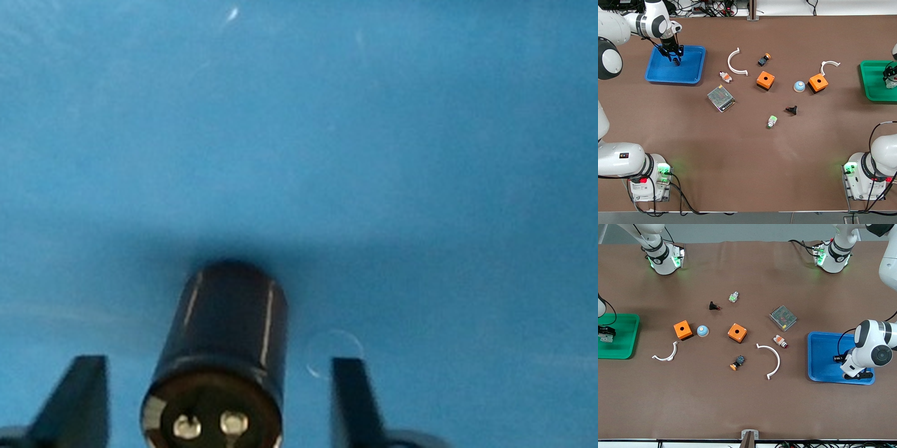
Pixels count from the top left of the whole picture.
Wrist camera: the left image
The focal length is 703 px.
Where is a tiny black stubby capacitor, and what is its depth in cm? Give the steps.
Location: (215, 371)
Opposite edges: (156, 368), (284, 373)
Size in pixels = sqrt((284 - 156)^2 + (373 - 368)^2) = 128 px
Real size: about 2.7 cm
Depth = focal length * real size / size in pixels = 703 * 2.7 / 128 = 14.8 cm
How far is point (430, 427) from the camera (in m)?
0.200
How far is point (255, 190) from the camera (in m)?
0.180
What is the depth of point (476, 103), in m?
0.168
